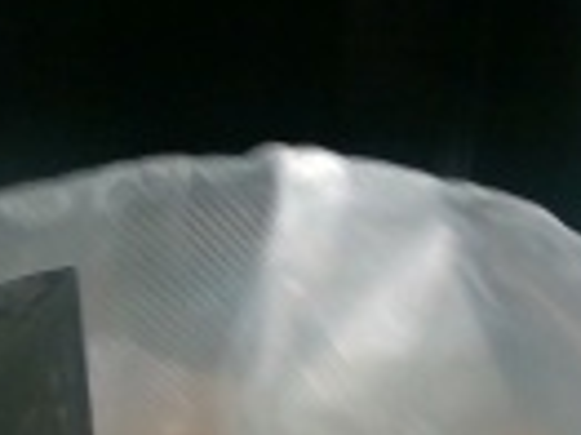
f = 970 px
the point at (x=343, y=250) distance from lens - 28.6 cm.
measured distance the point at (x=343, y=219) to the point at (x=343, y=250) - 0.9 cm.
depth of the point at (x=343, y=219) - 28.7 cm.
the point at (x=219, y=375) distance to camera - 29.6 cm.
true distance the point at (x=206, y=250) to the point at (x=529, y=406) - 10.6 cm.
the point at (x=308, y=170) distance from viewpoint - 29.1 cm.
